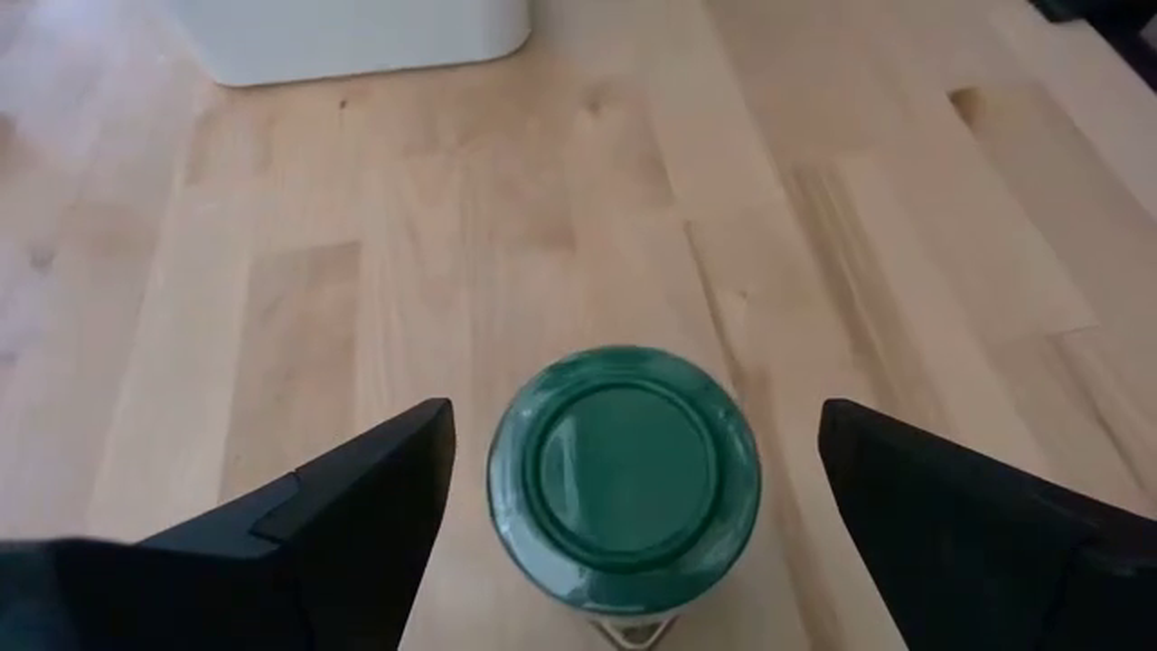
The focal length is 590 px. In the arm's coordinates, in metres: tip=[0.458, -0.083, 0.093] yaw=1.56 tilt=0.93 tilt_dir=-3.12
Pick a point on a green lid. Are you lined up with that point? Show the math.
Green lid: pixel (624, 472)
Spot straight below the gripper: (637, 433)
Error right in the picture ~ -0.003 m
Error up in the picture ~ -0.011 m
Picture right, in the arm's axes = (cos(yaw), sin(yaw)) = (cos(1.56), sin(1.56)) = (0.011, 1.000)
Picture up, in the arm's axes = (-sin(yaw), cos(yaw)) = (-1.000, 0.011)
Move = error right * picture right + error up * picture up = -0.003 * (0.011, 1.000) + (-0.011) * (-1.000, 0.011) = (0.011, -0.003) m
Target = tip + move = (0.458, -0.083) + (0.011, -0.003) = (0.469, -0.086) m
Length of the move = sqrt(0.011**2 + (-0.003)**2) = 0.011 m
Lined up (within 0.02 m)? 0.011 < 0.02, so yes
